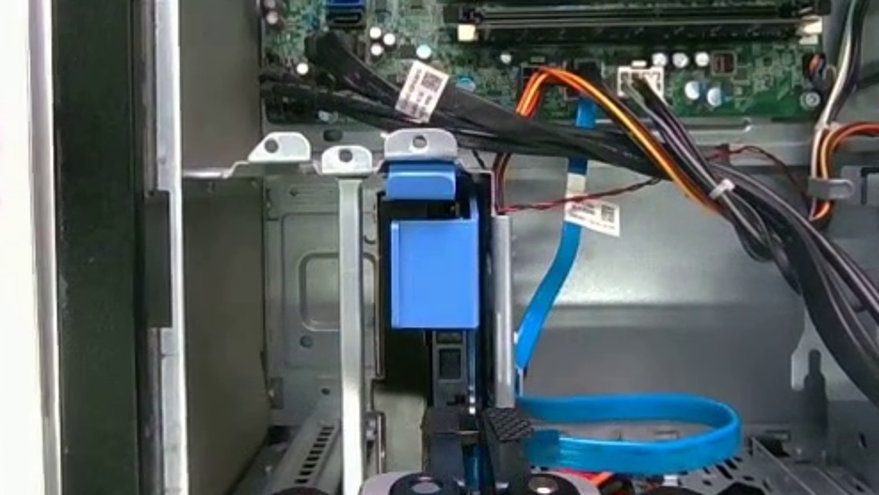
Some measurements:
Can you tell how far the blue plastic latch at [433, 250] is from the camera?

Approx. 17.1 cm

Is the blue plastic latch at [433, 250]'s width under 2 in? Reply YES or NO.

YES

